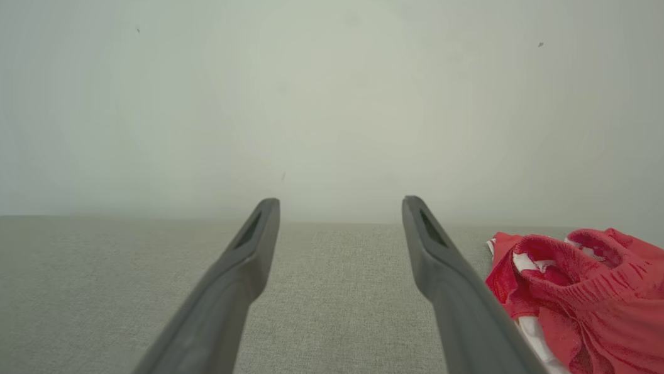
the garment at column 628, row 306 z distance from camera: 161mm
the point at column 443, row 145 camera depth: 478mm
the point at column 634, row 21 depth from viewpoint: 369mm
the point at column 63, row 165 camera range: 614mm
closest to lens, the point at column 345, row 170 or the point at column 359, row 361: the point at column 359, row 361
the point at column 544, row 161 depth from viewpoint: 460mm
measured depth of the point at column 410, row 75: 446mm
